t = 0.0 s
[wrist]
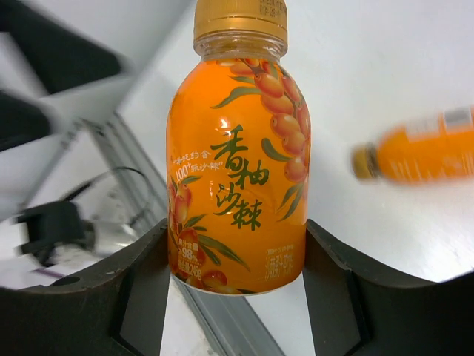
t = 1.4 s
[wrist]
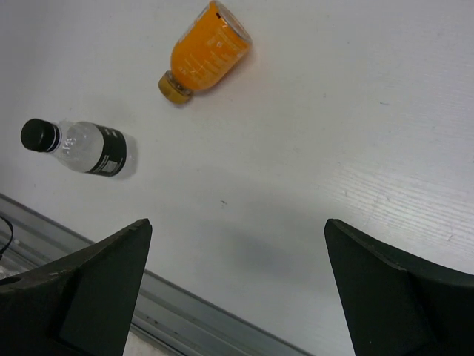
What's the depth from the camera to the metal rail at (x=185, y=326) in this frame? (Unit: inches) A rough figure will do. Roughly 14 inches
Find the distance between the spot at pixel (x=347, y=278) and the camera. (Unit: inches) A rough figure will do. Roughly 5 inches
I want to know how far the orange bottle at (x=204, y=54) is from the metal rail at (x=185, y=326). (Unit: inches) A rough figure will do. Roughly 12 inches
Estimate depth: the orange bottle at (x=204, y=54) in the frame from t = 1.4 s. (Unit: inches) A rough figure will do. Roughly 12 inches
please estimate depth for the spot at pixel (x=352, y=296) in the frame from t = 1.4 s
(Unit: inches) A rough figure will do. Roughly 4 inches
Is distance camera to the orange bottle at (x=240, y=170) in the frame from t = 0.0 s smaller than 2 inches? No
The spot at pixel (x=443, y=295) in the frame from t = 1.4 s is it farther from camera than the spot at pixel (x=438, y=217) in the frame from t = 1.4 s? No
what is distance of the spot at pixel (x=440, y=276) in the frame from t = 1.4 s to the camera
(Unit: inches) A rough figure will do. Roughly 3 inches
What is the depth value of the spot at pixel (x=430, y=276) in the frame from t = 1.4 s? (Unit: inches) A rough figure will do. Roughly 3 inches
